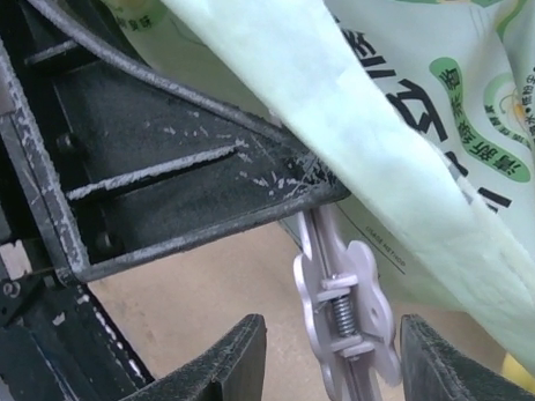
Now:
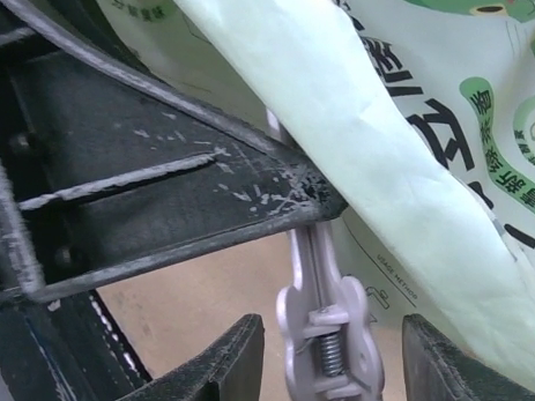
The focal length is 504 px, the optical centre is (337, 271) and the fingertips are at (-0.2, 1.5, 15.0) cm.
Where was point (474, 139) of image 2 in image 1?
[446, 113]
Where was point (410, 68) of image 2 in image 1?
[383, 53]
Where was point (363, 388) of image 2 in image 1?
[376, 342]
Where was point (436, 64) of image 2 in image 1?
[406, 47]
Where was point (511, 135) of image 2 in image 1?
[481, 110]
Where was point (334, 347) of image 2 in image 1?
[345, 309]
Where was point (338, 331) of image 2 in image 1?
[348, 294]
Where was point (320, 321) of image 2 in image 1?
[332, 285]
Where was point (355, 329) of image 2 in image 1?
[364, 289]
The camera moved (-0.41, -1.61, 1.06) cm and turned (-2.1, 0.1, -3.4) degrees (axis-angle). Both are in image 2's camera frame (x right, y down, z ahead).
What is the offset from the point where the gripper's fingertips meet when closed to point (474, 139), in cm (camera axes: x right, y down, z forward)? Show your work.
Same point in image 1: (446, 113)
Lens distortion: small
Corrected for the turn = (446, 113) rotated by (2.1, -0.1, 3.4) degrees = (456, 99)
Parallax in y = 99 - 139 = -40 px
Pixels from centre = 99 - 271 = -172 px
Depth = (focal length * move down - pixels from centre * move ahead) / parallax = (504 * (-1.61) - (-172) * 1.06) / (-40) = (-811.44 - (-182.32)) / (-40) = -629.12 / (-40) = 15.7 cm
Right of the camera = (x - centre x) * depth / focal length = (474 - 337) * 15.7 / 504 = 4.3 cm
Down from the camera = (y - centre y) * depth / focal length = (139 - 271) * 15.7 / 504 = -4.1 cm
From the fingertips = (right, down, depth) - fingertips = (4.3, -4.1, 15.7) - (-0.2, 1.5, 15.0) = (4.5, -5.6, 0.7) cm
Would closing now pinch that exact spot? no
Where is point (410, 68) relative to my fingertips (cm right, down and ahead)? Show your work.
Same point in image 1: (383, 53)
Lens distortion: small
Corrected for the turn = (383, 53) rotated by (2.1, -0.1, 3.4) degrees = (396, 34)
Parallax in y = 34 - 68 = -34 px
Pixels from centre = 34 - 271 = -237 px
Depth = (focal length * move down - pixels from centre * move ahead) / parallax = (504 * (-1.61) - (-237) * 1.06) / (-34) = (-811.44 - (-251.22)) / (-34) = -560.22 / (-34) = 16.5 cm
Right of the camera = (x - centre x) * depth / focal length = (410 - 337) * 16.5 / 504 = 2.4 cm
Down from the camera = (y - centre y) * depth / focal length = (68 - 271) * 16.5 / 504 = -6.6 cm
From the fingertips = (right, down, depth) - fingertips = (2.4, -6.6, 16.5) - (-0.2, 1.5, 15.0) = (2.6, -8.1, 1.5) cm
Would closing now pinch that exact spot? no
